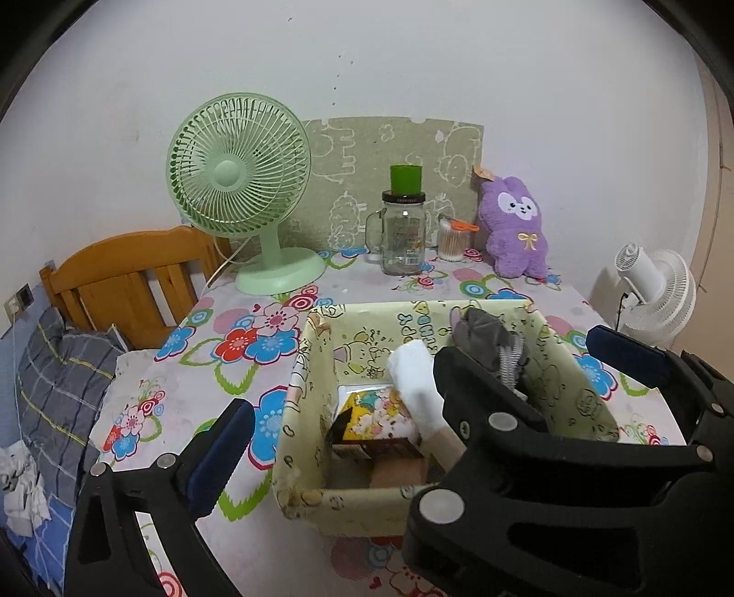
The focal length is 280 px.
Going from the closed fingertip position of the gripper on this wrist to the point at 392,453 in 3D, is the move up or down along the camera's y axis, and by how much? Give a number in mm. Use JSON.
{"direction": "down", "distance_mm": 43}

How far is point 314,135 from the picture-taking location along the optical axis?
1.503ft

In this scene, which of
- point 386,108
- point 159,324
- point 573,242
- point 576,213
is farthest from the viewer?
point 159,324

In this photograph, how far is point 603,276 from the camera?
25.01 inches

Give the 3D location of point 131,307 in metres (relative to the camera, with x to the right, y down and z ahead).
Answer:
(-0.703, -0.040, 0.614)

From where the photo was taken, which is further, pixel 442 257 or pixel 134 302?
pixel 134 302

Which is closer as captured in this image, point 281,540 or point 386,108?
point 281,540

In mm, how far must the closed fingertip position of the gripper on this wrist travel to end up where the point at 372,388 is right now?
132

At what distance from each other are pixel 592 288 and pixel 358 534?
0.890 meters

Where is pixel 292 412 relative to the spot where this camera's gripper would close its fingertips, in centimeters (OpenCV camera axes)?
(-4.1, 1.4, 1.1)

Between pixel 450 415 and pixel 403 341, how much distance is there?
15.6 centimetres

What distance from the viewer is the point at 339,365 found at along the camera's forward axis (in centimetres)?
25.0

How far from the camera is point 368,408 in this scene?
18.2 cm

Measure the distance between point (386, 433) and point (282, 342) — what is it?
229 mm

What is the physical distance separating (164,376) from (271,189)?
0.920ft

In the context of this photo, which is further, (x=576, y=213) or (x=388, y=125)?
(x=576, y=213)

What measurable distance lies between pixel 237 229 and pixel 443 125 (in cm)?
43.1

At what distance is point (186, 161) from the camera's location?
0.907 ft

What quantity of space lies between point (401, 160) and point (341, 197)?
0.145m

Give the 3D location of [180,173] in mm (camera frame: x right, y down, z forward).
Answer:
(-262, -204, 287)

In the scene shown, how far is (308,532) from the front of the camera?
0.528 feet

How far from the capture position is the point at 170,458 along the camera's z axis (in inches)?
2.53

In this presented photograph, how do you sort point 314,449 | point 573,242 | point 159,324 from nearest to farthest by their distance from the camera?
point 314,449
point 573,242
point 159,324

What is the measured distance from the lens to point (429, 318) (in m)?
0.227

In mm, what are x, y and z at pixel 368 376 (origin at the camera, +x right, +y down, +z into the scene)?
(-2, 51, 255)

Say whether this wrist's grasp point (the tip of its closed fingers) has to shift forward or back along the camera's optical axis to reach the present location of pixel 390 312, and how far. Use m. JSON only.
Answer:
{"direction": "forward", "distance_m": 0.091}

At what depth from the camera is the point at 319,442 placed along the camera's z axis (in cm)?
16.8
